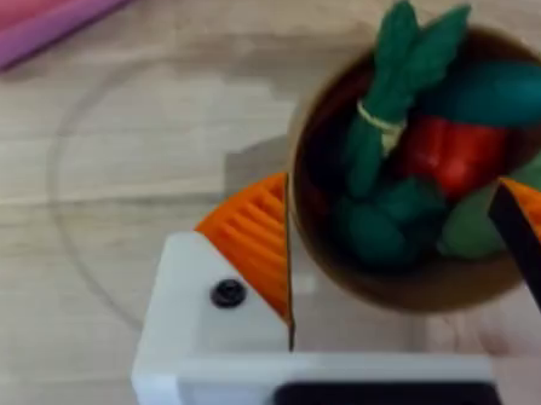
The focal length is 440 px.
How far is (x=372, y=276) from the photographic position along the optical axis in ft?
0.801

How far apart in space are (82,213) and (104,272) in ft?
0.150

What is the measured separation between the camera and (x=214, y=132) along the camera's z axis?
0.317 meters

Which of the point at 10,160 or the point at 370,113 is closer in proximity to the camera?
the point at 370,113

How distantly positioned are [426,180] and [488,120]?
4.4 cm

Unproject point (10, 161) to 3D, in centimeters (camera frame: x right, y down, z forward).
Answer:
(-18.8, -3.0, 32.5)

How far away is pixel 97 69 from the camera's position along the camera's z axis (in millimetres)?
319

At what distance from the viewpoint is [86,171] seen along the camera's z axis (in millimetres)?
322

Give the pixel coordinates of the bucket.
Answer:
(316, 241)

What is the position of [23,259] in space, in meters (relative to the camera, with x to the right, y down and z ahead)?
(-0.180, 0.042, 0.327)

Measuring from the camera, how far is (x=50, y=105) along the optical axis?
32.2 centimetres

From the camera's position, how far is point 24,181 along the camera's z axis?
32.5 centimetres

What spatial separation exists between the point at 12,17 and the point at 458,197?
0.949ft

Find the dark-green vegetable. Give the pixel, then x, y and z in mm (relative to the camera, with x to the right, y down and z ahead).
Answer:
[385, 100], at (56, -50, 213)

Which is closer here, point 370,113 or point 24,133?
point 370,113

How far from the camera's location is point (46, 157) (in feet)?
1.061

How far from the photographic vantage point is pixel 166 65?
31.6 cm

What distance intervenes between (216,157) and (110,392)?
190mm
